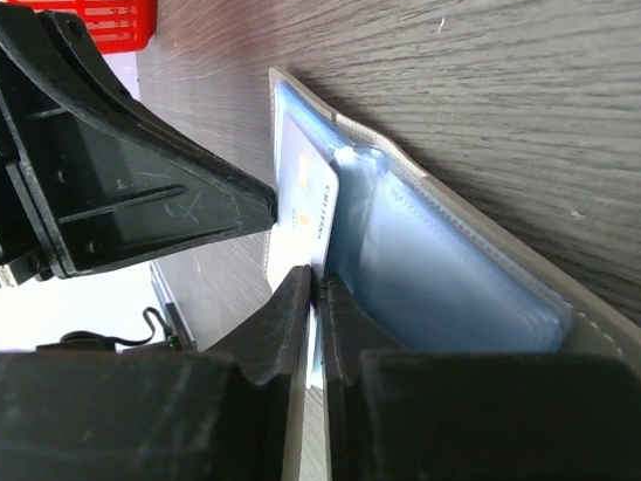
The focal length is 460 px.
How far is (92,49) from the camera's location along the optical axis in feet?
0.613

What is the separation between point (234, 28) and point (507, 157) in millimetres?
186

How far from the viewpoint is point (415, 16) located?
0.109m

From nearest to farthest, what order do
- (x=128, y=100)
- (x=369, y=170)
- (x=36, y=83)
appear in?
(x=369, y=170) < (x=36, y=83) < (x=128, y=100)

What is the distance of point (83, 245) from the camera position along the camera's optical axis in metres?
0.177

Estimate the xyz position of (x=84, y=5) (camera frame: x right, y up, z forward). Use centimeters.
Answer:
(-20.3, 20.2, 38.4)

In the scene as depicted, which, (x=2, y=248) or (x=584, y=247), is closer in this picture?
(x=584, y=247)

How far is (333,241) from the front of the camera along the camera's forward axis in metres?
0.132

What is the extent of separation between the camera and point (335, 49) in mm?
145

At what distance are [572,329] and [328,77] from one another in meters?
0.111

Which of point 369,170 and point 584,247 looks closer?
point 584,247

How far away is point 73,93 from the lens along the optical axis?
15.6cm

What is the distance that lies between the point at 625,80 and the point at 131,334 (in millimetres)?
839

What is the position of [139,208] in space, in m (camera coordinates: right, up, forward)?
(-0.070, 0.012, 0.177)

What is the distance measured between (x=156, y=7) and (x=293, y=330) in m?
0.425

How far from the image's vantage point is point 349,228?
0.421ft

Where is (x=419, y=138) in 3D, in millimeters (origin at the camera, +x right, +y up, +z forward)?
(25, 26, 115)

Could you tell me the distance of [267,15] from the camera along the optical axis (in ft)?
0.627

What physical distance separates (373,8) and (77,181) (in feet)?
0.411

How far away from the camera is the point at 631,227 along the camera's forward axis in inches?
2.82

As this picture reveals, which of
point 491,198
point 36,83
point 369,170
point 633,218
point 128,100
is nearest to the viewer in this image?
point 633,218

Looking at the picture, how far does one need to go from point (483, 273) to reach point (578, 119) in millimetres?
32

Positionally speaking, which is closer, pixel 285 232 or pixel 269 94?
pixel 285 232
